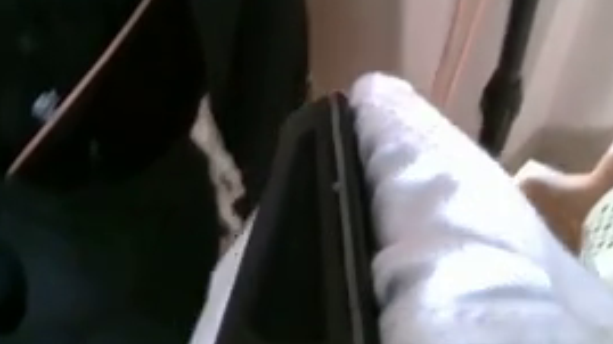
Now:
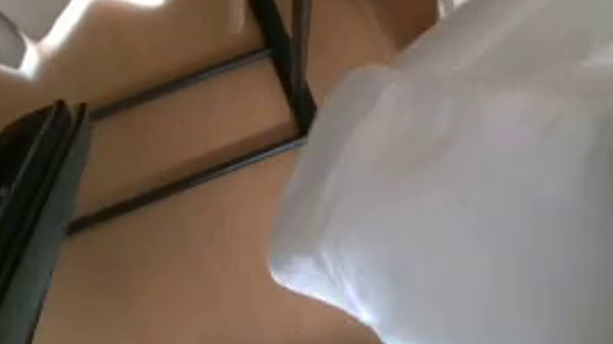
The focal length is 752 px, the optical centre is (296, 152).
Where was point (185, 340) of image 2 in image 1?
out of view
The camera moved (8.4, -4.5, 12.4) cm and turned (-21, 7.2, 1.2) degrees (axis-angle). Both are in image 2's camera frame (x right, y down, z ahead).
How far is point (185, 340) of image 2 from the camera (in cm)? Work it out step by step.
Same point in image 1: out of view, so can't triangulate
Depth by eye: about 121.1 cm
